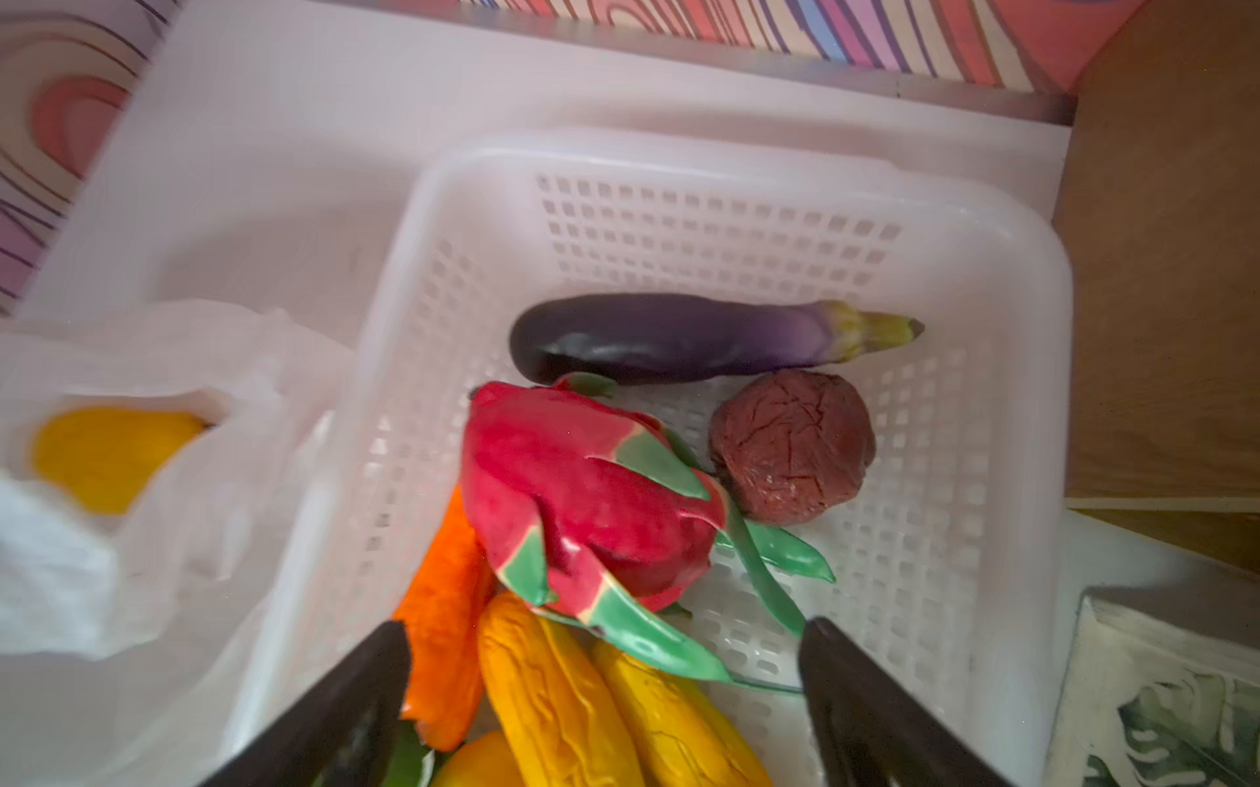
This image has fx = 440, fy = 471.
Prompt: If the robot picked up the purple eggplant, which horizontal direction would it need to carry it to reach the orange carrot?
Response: left

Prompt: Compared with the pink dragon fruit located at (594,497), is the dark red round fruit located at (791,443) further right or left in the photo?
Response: right

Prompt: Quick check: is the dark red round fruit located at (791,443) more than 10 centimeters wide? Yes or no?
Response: no

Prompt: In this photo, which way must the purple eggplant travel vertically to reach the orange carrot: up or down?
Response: down

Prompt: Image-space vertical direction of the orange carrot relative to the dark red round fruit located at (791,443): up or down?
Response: down

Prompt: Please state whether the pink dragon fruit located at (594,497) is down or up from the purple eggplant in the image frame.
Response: down

